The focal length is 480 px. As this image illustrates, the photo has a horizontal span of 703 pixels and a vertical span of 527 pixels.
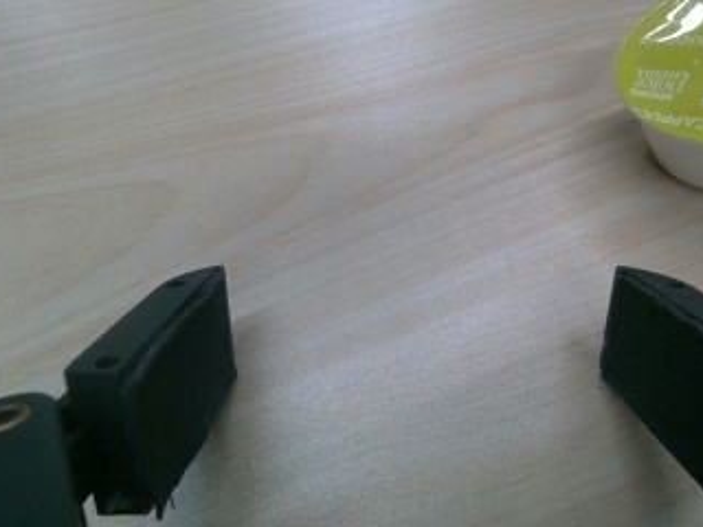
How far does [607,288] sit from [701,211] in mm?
37

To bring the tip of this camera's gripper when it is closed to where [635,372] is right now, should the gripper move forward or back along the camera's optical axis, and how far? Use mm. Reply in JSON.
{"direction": "back", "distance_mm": 34}

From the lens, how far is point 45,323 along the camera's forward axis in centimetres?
11.6

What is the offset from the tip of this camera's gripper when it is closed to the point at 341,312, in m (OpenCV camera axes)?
(-0.016, 0.004, 0.002)

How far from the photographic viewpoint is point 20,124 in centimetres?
14.8

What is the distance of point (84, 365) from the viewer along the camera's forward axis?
0.06m

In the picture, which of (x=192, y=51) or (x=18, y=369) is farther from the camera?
(x=192, y=51)

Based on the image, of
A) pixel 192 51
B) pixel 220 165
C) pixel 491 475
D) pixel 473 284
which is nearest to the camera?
pixel 491 475

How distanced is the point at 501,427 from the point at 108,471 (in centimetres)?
7.5

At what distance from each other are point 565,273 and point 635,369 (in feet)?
0.14

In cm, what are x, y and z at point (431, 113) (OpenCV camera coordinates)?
(2.5, -4.6, 14.5)

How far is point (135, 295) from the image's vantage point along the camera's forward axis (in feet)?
0.39

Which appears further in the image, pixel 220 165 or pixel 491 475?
pixel 220 165

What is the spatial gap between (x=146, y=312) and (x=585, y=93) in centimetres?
14.0

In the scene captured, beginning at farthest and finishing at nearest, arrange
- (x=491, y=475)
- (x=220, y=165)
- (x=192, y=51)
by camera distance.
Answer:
(x=192, y=51) > (x=220, y=165) > (x=491, y=475)

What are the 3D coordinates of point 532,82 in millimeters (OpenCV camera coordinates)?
(57, -57, 148)

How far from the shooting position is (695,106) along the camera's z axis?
0.10 metres

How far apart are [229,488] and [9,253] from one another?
0.275 feet

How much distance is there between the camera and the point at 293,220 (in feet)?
0.42

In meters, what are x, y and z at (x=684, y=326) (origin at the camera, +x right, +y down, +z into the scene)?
(0.049, 0.009, 0.068)

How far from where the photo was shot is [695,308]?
0.07 m

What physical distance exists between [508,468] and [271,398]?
52 millimetres

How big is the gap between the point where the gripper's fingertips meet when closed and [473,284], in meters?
0.02

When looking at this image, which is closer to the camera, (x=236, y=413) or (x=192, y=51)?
(x=236, y=413)

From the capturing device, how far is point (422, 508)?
0.305 feet

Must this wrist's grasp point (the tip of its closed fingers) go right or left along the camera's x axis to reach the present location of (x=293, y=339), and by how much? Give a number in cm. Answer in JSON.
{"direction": "left", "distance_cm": 2.7}

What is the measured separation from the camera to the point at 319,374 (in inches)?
4.25
